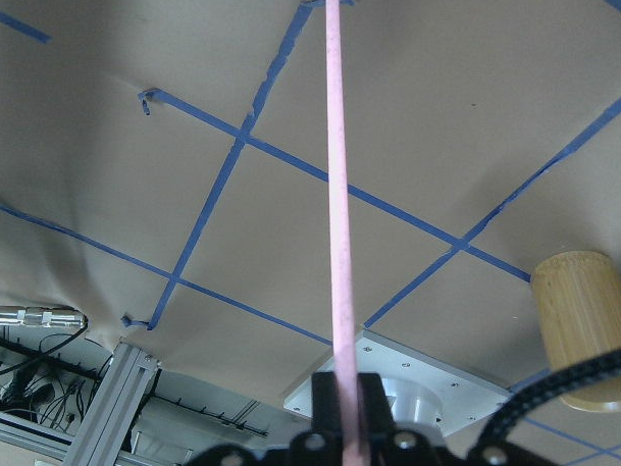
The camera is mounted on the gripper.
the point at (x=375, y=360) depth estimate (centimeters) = 63.8
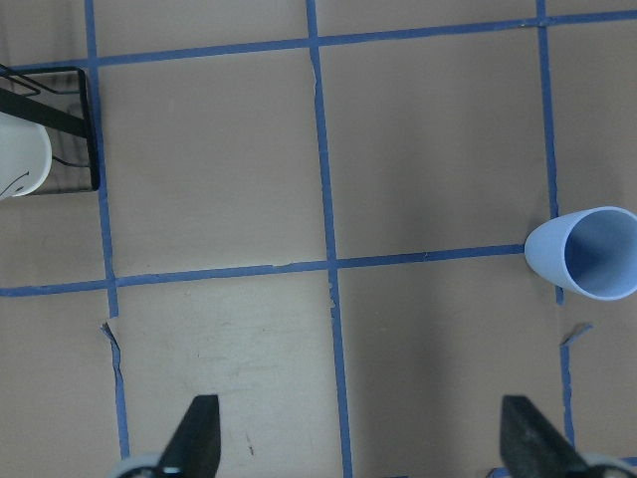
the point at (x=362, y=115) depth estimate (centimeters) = 48.9
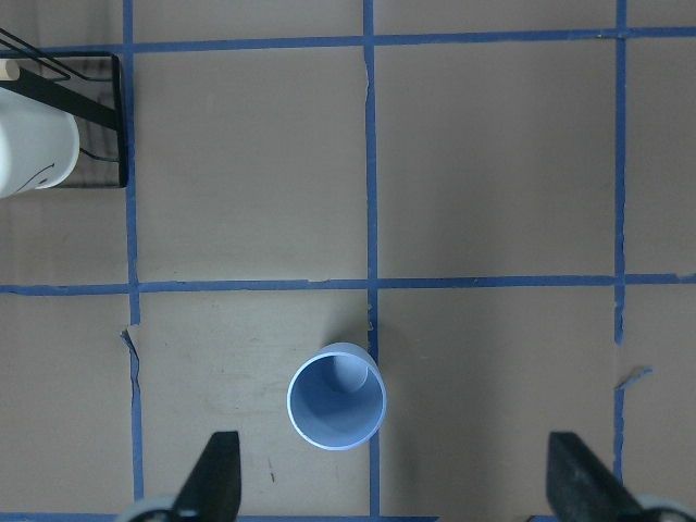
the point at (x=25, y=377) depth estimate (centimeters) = 51.4
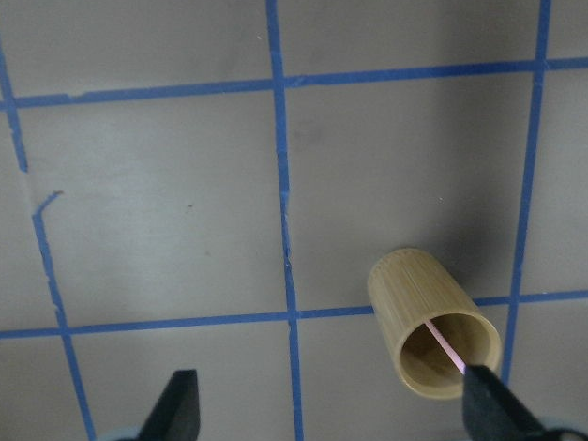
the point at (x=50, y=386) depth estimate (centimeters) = 50.5
